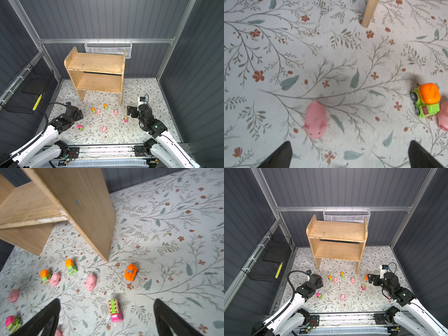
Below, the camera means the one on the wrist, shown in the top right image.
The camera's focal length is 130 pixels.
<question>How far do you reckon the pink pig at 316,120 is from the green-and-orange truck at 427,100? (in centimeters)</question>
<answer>16.7</answer>
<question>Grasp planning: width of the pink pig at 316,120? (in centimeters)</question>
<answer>3.2</answer>
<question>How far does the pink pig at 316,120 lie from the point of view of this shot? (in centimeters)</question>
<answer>17.6</answer>
